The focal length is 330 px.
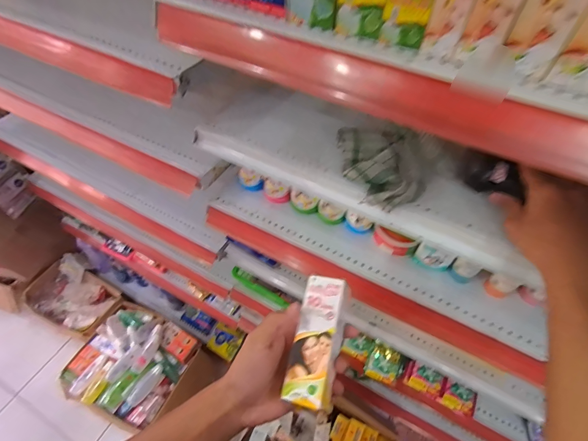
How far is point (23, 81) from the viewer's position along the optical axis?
99.3 centimetres

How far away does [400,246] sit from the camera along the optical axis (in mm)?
532

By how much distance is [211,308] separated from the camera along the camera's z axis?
1.17 m

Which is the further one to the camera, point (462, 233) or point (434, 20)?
point (462, 233)

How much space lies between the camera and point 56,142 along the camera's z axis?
1235 millimetres

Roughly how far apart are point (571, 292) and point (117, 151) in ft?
4.98

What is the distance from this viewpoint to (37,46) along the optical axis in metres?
0.91

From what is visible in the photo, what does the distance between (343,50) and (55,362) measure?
1.73 meters

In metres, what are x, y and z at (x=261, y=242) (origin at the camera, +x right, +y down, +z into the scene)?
(-0.061, 0.042, 0.617)

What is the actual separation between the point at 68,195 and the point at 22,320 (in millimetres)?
670

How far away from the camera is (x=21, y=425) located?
1336 mm

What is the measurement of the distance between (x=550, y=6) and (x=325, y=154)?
10.81 inches

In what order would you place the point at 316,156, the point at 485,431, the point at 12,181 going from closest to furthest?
1. the point at 316,156
2. the point at 485,431
3. the point at 12,181

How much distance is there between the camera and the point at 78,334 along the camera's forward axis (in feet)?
4.58

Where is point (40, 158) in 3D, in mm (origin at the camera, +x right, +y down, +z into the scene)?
(-950, -232, 1235)

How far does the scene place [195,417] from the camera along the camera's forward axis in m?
0.33

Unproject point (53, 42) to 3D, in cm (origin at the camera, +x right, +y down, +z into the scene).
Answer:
(-66.8, -49.2, 91.4)

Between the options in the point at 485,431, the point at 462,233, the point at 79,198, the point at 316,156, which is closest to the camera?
the point at 462,233

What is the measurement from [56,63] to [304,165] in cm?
98.4

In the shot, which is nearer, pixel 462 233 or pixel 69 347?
pixel 462 233

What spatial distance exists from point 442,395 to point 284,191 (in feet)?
1.89

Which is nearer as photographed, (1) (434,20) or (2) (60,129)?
(1) (434,20)

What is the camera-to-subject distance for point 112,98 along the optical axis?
1192mm
